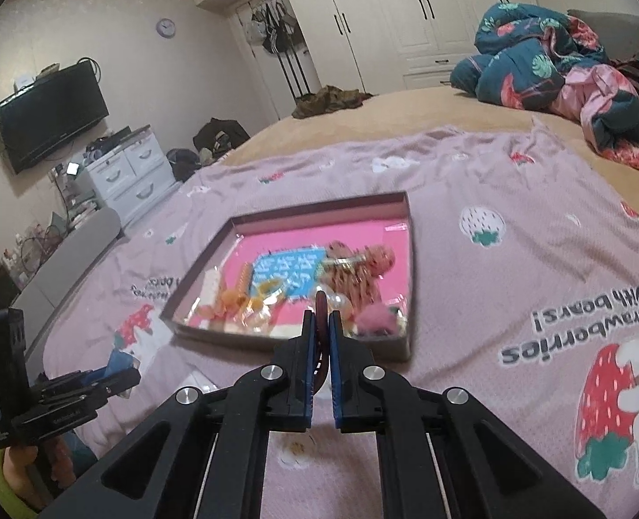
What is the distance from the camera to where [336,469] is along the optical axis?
154 millimetres

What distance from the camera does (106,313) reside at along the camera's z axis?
0.41 metres

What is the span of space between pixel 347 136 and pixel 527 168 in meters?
0.58

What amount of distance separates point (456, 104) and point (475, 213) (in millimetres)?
842

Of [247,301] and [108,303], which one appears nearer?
[247,301]

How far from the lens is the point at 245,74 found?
8.888 feet

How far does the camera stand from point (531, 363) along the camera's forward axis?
156 millimetres

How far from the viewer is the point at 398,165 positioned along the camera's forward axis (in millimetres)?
484

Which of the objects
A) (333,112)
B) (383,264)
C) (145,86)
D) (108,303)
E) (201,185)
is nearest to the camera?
(383,264)

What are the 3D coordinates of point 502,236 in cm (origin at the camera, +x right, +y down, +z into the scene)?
(21.4, -2.6, 26.3)

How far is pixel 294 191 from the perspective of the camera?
0.53 m

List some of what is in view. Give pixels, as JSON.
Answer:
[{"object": "dark red hair clip", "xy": [320, 315]}]

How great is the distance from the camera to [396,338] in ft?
0.64

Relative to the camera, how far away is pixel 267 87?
9.579 ft

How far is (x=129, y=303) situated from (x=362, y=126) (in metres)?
0.86

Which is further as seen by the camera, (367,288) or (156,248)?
(156,248)

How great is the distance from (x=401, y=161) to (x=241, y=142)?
2043 millimetres

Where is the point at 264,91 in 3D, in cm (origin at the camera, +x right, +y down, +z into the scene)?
(-71.5, -215.4, 295.0)
